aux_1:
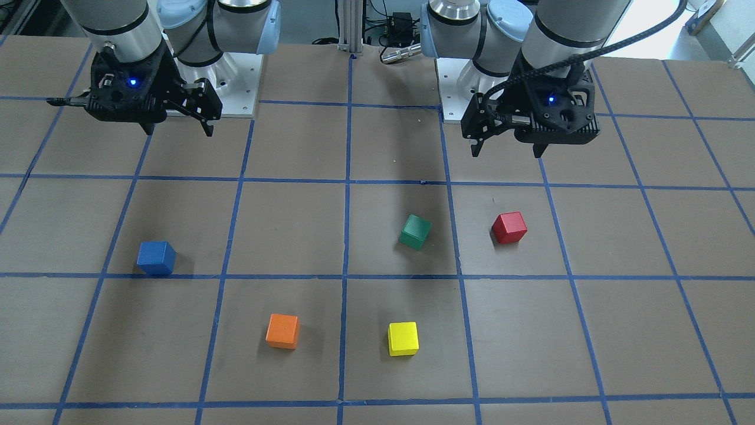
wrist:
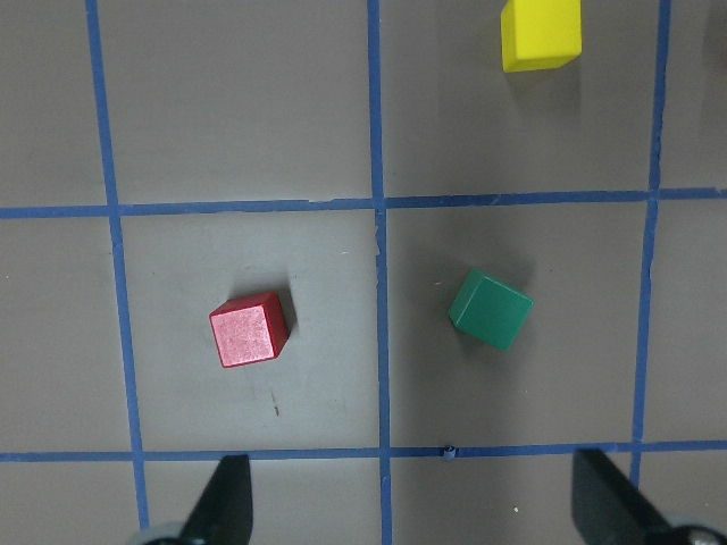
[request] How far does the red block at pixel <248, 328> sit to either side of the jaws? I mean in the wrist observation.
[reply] I'd say 0.111 metres left.
